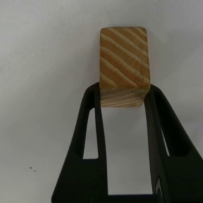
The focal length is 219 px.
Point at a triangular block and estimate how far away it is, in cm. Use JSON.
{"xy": [124, 64], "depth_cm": 10.7}
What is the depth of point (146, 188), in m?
0.169
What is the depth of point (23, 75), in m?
0.143
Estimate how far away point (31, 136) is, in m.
0.164
